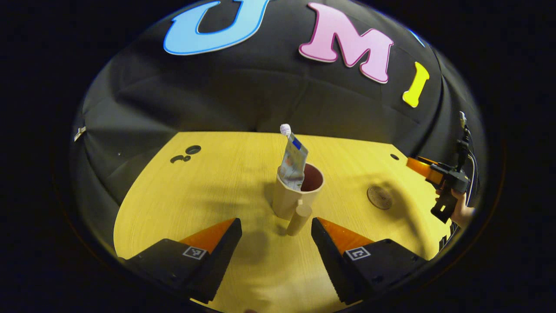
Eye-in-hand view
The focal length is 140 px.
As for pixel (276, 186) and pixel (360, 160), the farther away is pixel (360, 160).
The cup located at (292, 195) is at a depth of 0.186 meters.
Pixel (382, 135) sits 0.538 meters from the camera.
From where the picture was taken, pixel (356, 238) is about 0.088 meters away.
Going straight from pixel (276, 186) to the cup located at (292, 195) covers 0.034 meters.
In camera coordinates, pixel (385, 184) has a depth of 0.338 meters.
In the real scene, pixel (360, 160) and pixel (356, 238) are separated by 0.423 meters, point to point.
